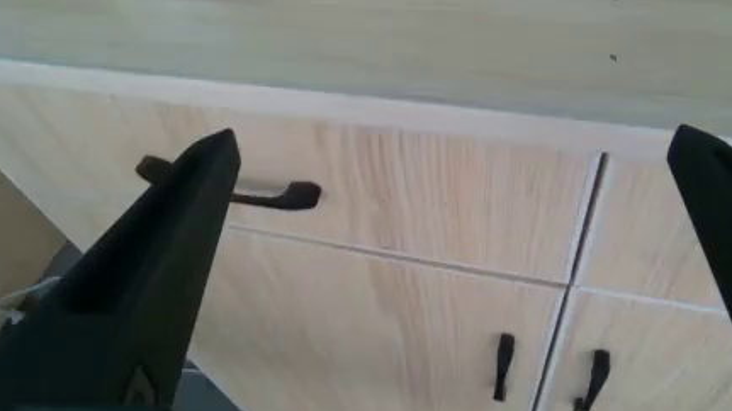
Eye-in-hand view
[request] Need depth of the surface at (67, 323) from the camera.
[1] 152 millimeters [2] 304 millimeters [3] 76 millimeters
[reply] 3
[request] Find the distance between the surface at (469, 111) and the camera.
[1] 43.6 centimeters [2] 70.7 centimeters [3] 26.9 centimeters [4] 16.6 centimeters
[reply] 3
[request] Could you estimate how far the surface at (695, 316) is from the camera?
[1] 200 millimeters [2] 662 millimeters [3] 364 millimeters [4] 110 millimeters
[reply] 3
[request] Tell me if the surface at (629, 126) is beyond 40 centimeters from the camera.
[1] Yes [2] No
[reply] 2
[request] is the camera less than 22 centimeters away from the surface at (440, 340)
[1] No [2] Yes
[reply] 1
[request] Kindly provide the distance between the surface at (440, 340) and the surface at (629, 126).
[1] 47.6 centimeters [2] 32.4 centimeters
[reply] 2
